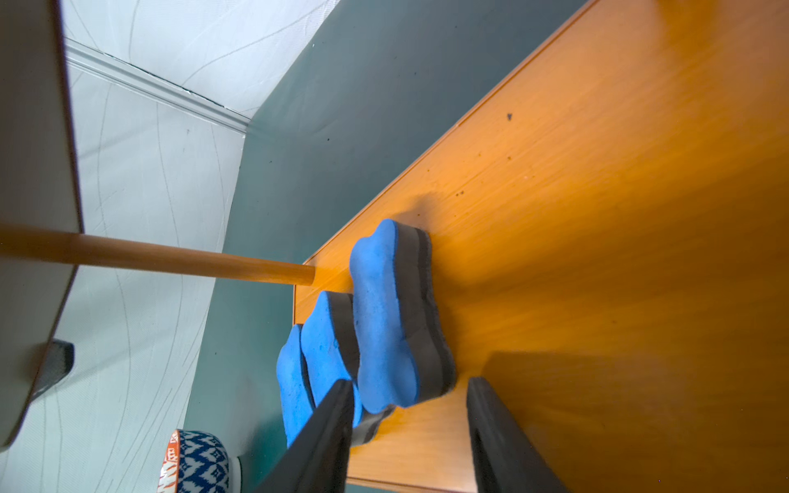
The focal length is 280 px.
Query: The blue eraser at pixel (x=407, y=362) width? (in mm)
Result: 36 mm
